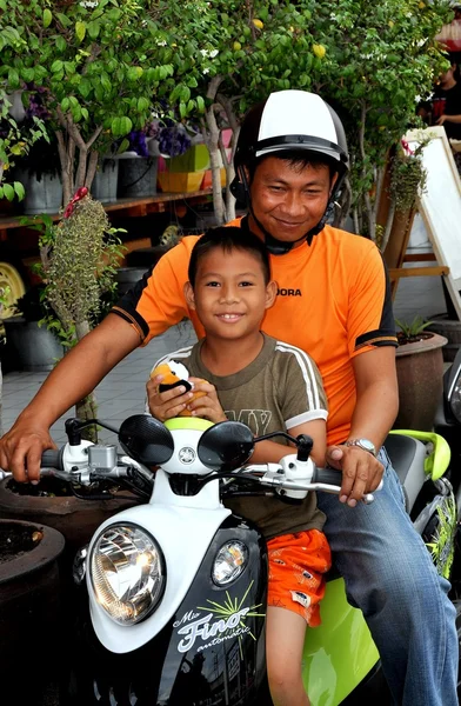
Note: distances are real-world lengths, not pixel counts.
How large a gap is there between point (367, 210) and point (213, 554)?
5.83 m

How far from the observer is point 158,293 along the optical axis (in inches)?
120

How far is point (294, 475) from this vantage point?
2.21 meters

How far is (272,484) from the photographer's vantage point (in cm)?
223

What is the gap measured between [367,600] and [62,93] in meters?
2.26

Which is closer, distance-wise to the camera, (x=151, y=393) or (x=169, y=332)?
(x=151, y=393)

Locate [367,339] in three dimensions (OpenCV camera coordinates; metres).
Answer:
(0.38, -0.04, 2.87)

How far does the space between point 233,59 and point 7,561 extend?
294 cm

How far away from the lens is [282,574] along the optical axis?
8.28ft

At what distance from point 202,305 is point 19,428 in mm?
548

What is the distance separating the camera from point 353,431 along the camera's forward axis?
269 centimetres

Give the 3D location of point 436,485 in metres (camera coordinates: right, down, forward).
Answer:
(0.68, 0.43, 3.43)

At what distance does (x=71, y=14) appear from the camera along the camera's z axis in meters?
3.93

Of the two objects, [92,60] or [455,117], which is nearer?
[92,60]

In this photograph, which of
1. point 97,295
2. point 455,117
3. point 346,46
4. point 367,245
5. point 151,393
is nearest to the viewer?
point 151,393

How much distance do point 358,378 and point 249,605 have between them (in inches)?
34.0

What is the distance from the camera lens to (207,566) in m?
2.17

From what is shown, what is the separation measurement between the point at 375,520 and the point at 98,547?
880 millimetres

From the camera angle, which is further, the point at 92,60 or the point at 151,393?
the point at 92,60

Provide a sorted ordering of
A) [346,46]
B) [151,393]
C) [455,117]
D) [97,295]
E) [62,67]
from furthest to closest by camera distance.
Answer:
[455,117], [346,46], [97,295], [62,67], [151,393]

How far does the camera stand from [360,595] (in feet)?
8.75

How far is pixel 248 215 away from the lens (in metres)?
3.13

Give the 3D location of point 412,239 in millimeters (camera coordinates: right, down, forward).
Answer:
(2038, -1273, 11734)
